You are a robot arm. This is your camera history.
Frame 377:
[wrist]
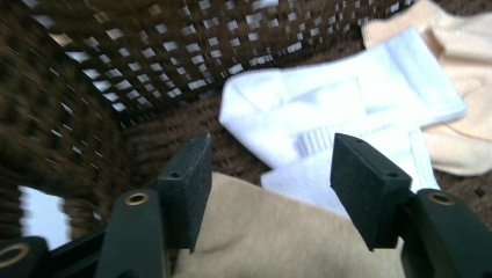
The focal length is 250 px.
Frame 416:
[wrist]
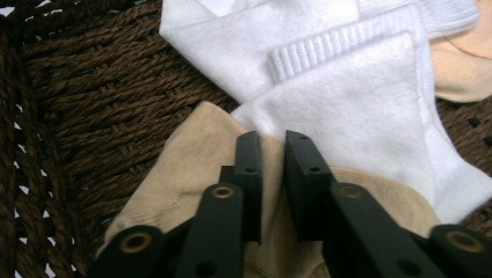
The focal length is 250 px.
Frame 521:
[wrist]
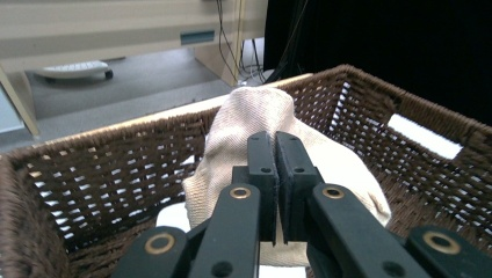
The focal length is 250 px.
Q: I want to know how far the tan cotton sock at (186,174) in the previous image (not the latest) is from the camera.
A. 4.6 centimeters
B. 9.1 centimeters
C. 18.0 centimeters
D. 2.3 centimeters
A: B.
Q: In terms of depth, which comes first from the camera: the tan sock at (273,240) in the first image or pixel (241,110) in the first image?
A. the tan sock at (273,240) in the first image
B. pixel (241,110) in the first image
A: A.
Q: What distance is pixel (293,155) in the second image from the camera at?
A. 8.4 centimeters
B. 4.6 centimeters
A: A.
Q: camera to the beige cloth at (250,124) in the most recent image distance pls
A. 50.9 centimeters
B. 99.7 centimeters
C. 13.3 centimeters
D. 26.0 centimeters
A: C.
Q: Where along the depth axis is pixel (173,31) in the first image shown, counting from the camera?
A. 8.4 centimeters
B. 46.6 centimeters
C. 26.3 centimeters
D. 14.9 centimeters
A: D.
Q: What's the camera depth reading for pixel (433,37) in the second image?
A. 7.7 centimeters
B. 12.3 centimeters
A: B.
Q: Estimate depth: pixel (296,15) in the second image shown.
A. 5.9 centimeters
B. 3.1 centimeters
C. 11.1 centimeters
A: C.
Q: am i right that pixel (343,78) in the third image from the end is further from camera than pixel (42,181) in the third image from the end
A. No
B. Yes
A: B.
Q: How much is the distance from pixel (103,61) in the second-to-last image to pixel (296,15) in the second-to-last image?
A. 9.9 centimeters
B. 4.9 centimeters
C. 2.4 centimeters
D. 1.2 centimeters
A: A.
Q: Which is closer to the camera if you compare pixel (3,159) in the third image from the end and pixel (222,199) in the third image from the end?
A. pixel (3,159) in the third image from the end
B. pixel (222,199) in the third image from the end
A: A.
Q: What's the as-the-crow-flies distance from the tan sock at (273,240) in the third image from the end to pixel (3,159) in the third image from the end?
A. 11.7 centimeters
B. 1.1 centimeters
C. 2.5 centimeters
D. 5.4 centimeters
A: A.
